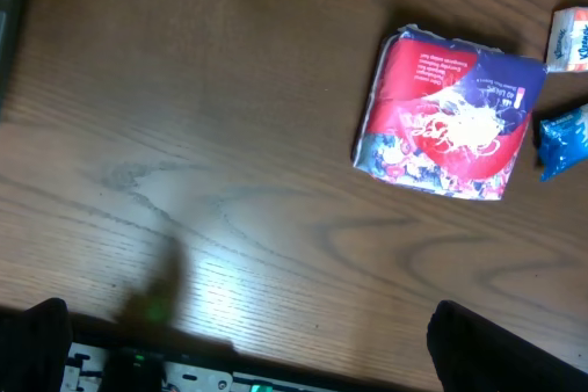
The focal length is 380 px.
| approach-axis distance from the jaw tips to the blue Oreo pack | 26.4 centimetres |
| L/R offset from the jaws to the blue Oreo pack | 31.0 centimetres to the right |
